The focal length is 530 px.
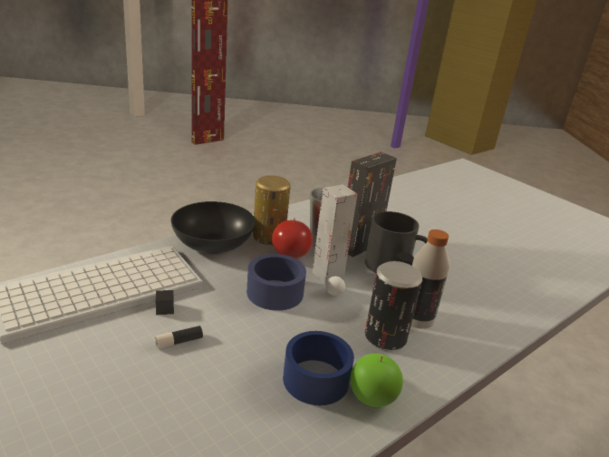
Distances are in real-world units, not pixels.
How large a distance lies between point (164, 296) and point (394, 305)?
1.142 feet

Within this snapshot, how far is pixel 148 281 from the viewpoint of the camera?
859 mm

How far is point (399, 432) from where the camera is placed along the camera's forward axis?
0.661 metres

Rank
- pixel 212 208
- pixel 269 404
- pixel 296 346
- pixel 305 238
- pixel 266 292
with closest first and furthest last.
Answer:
pixel 269 404
pixel 296 346
pixel 266 292
pixel 305 238
pixel 212 208

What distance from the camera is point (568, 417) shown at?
1.575 meters

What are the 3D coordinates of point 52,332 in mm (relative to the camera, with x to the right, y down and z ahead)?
(-361, 149, 758)

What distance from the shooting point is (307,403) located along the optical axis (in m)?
0.688

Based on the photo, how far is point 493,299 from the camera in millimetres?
943

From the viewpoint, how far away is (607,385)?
5.621ft

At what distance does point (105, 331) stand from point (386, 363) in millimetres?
406

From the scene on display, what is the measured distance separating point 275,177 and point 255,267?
0.707ft

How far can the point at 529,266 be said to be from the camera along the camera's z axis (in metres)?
1.062

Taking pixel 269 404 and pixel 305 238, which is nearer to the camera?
pixel 269 404

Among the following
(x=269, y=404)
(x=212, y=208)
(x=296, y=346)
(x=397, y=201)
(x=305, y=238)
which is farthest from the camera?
(x=397, y=201)

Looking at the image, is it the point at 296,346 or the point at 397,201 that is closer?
the point at 296,346

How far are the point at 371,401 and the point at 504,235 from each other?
0.649m

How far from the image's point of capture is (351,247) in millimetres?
1018

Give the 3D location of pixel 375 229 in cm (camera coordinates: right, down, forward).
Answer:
(12.8, 0.2, 95.4)

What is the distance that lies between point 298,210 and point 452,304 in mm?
410

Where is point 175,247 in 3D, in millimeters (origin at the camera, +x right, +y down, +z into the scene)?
(-241, 36, 989)

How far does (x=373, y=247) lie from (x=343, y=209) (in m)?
0.134

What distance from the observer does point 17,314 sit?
75.9cm

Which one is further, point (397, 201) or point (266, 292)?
point (397, 201)
